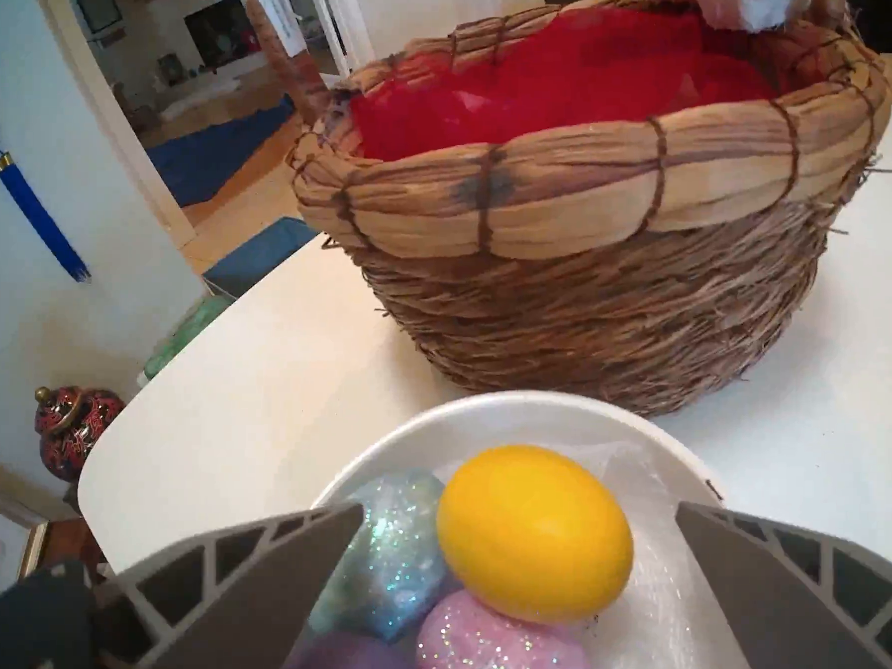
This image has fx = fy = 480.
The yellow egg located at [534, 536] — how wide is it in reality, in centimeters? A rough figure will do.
5 cm.

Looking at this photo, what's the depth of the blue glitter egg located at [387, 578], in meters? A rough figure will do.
0.12 m.

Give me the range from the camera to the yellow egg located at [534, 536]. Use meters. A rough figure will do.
0.10 m.

